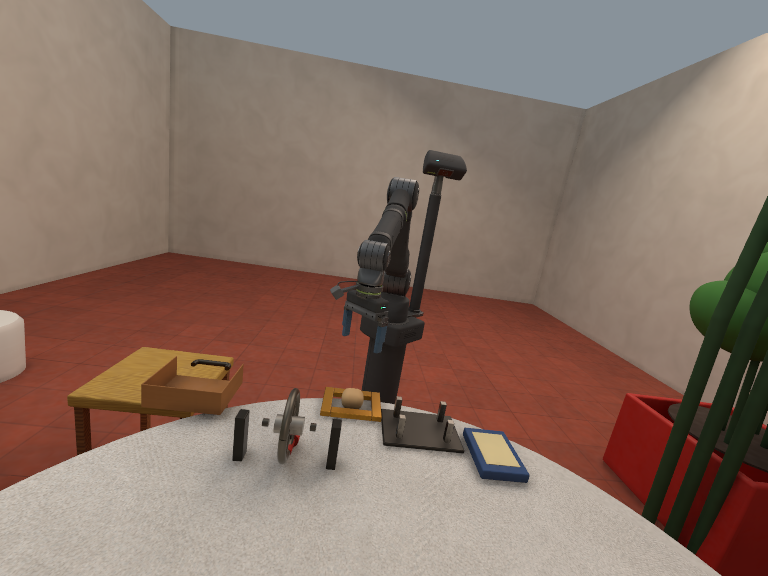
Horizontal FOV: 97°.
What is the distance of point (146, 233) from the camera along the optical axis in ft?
16.626

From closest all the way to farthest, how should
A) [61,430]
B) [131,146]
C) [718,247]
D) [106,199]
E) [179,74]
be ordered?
[61,430]
[718,247]
[106,199]
[131,146]
[179,74]

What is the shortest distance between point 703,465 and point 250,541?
186.3cm

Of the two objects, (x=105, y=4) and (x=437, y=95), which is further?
(x=437, y=95)

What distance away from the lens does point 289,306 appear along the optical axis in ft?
13.178

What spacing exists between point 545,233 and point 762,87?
3.130 metres

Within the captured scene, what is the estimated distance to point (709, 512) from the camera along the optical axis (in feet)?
4.847

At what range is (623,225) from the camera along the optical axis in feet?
14.409

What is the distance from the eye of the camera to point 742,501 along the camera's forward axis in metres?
1.386

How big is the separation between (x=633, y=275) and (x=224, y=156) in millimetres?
6045

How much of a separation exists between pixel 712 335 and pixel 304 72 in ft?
18.886

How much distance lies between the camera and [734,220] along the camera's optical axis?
308.9 cm

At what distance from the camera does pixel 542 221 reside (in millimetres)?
5937

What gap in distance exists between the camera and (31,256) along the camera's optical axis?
3331 mm

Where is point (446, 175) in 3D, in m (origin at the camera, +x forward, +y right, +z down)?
(1.432, 0.264, -0.475)

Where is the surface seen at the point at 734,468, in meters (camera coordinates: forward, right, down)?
(1.405, 1.452, 0.748)

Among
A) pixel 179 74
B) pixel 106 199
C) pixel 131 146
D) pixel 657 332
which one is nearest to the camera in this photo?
pixel 657 332

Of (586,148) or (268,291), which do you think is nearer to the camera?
(268,291)

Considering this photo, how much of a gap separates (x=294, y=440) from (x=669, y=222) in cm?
461.5

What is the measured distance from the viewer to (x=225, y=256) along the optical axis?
227.95 inches

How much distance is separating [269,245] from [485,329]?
3.773 metres

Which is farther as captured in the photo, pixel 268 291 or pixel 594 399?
pixel 268 291

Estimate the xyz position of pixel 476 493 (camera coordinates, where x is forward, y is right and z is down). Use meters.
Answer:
(0.707, 0.193, 0.428)
